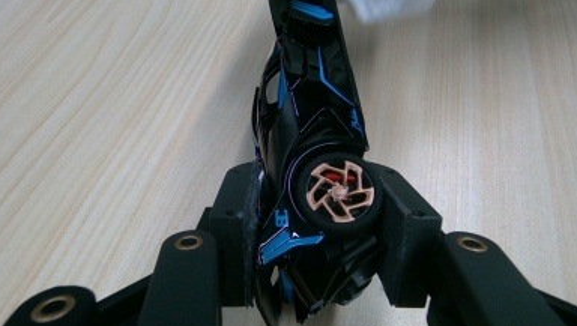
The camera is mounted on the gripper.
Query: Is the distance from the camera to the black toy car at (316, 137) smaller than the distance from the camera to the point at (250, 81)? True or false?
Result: True
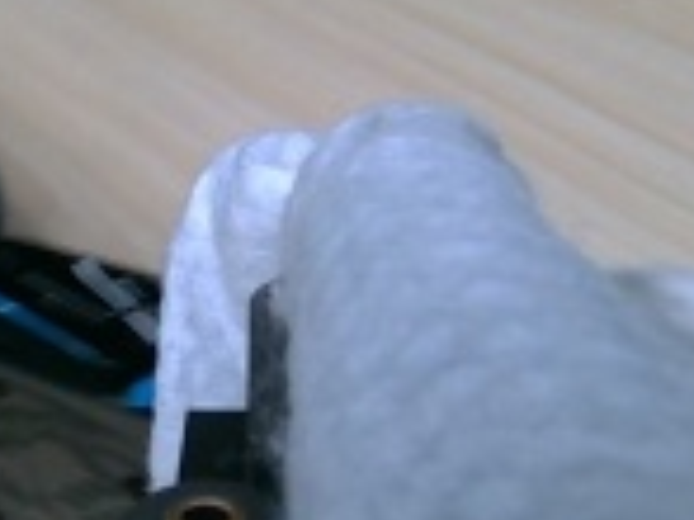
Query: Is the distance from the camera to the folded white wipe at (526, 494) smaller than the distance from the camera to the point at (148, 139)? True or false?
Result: True
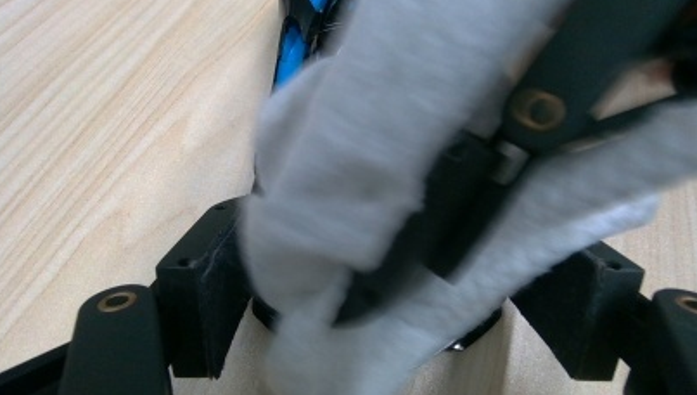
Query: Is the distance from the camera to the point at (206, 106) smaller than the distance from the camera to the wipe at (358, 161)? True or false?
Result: False
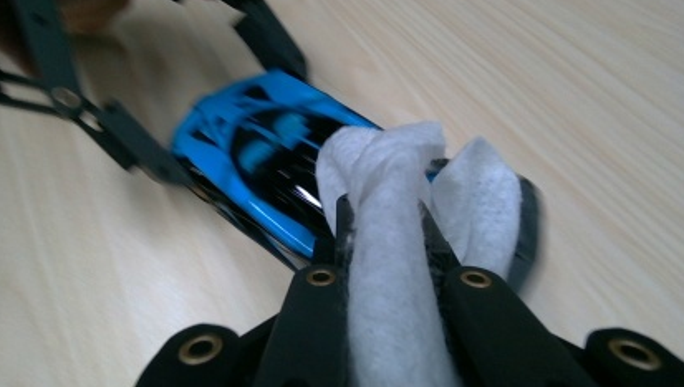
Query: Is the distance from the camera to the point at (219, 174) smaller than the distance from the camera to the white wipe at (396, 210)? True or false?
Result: False
